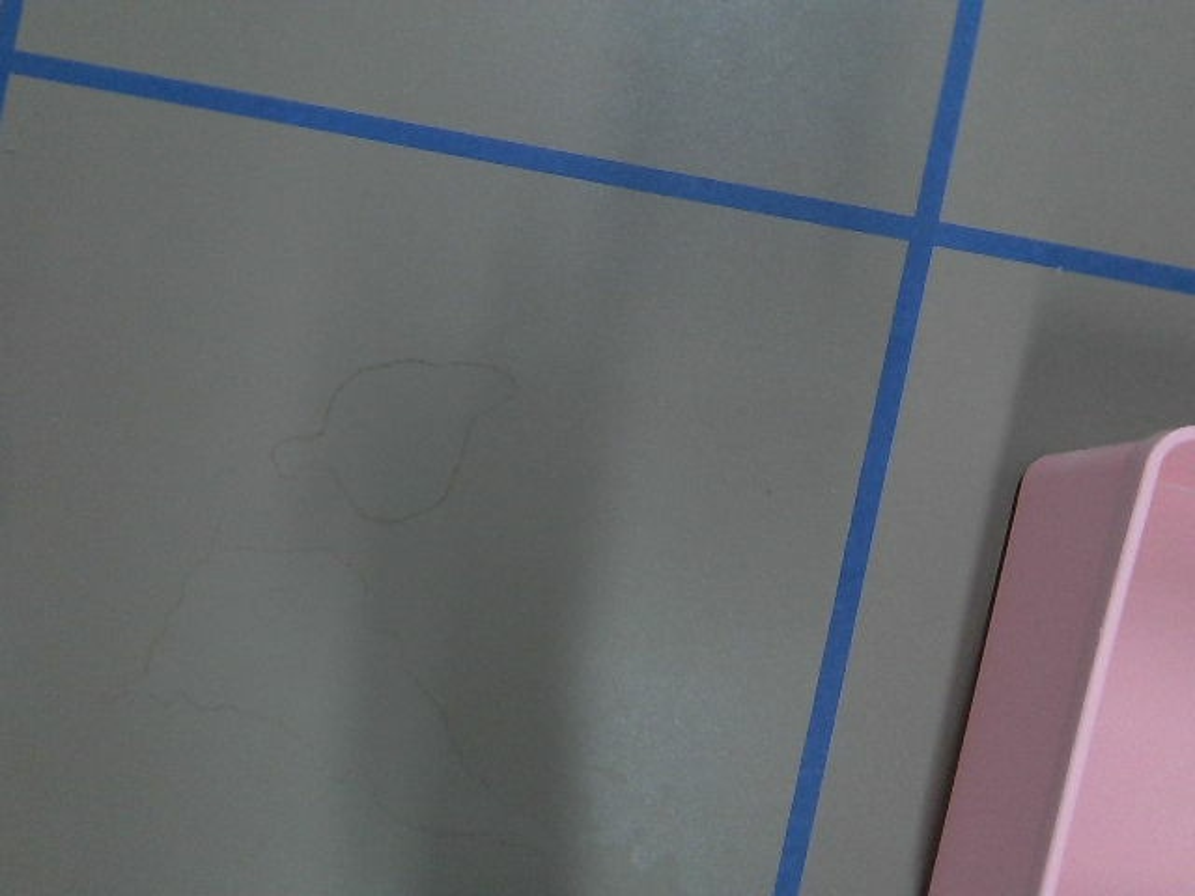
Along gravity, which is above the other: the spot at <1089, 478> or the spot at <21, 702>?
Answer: spot at <1089, 478>
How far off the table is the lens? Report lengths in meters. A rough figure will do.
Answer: 0.36
